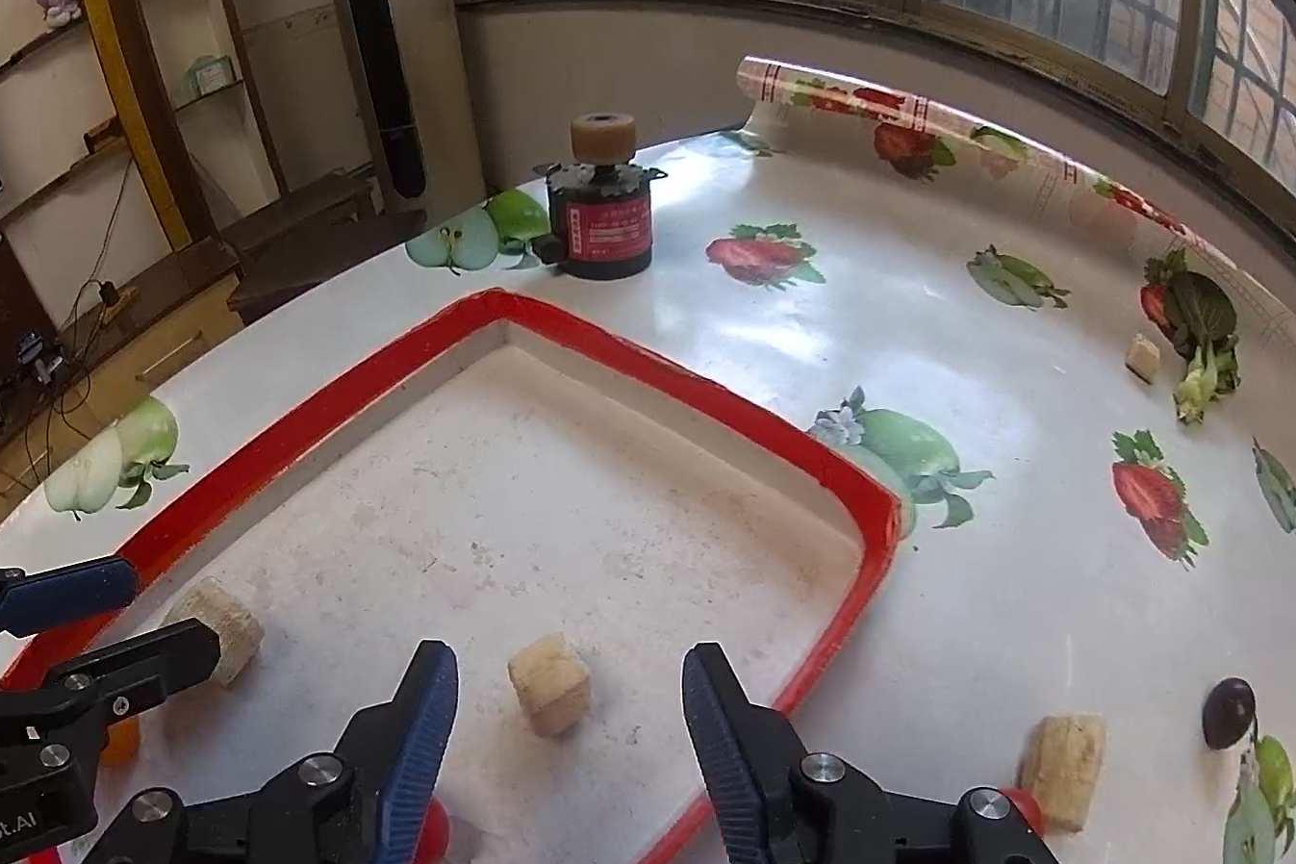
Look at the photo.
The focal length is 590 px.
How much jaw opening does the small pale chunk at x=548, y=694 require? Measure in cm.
About 2.0 cm.

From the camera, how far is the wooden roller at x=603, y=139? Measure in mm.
About 256 mm.

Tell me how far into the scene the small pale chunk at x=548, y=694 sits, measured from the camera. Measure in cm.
About 14.9 cm.

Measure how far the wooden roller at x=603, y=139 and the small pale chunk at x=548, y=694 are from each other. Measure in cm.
About 25.7 cm.

